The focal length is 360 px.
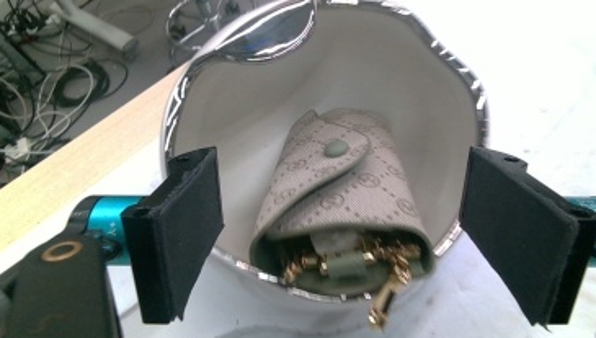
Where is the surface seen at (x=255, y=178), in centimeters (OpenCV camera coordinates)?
(-2.2, 0.5, 18.7)

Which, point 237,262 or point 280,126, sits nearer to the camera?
point 237,262

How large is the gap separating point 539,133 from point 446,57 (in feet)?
0.414

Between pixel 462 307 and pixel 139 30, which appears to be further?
pixel 139 30

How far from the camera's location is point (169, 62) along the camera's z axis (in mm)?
1243

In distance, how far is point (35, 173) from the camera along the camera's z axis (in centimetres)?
29.0

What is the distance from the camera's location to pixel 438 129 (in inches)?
6.38

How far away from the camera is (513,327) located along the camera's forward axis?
0.568 ft

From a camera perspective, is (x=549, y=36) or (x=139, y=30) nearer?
(x=549, y=36)

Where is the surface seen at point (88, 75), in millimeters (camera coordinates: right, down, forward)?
(-737, -329, 1269)

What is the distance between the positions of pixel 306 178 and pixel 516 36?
0.253 metres

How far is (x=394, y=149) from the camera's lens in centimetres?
15.6

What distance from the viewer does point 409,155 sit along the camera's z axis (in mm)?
176

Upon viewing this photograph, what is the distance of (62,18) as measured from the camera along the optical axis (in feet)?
4.684

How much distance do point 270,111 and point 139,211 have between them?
122mm

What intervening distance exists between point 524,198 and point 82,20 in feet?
5.413

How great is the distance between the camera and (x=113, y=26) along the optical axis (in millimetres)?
1311

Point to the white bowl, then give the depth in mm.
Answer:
[324, 75], 182 mm
